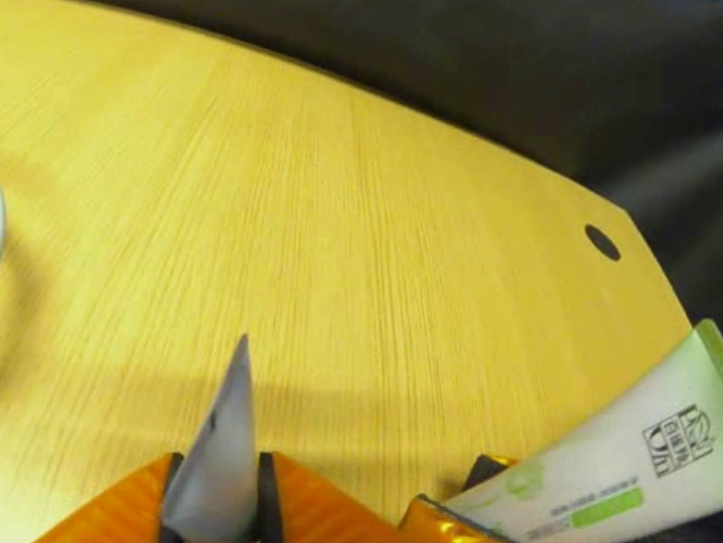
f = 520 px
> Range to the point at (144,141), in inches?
about 11.6 inches
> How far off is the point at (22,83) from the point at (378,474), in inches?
about 14.4 inches
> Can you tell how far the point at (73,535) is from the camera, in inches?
about 3.2 inches
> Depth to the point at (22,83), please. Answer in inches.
about 11.1 inches
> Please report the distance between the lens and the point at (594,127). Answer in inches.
about 22.0 inches
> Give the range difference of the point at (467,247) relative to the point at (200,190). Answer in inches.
about 3.7 inches
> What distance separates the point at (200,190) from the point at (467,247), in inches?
about 8.0 inches
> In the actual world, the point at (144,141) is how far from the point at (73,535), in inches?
about 11.0 inches
